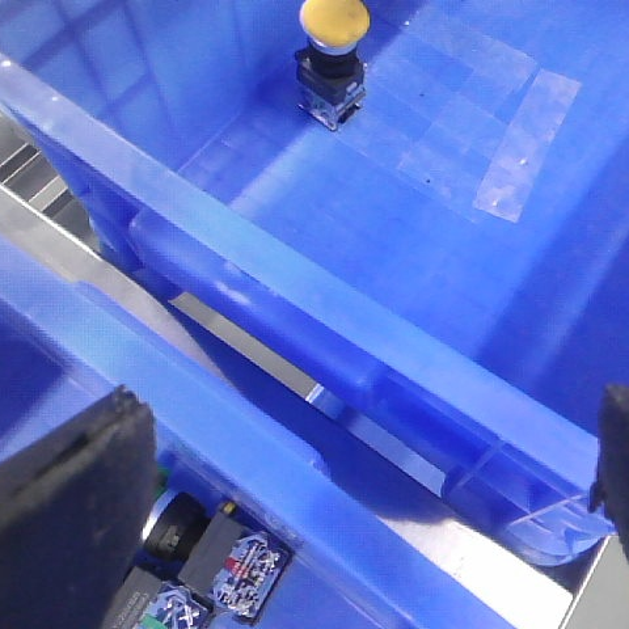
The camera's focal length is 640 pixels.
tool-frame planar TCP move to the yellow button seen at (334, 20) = 13 millimetres to the left, then 84 millimetres up
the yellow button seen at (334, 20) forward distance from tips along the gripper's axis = 279 millimetres
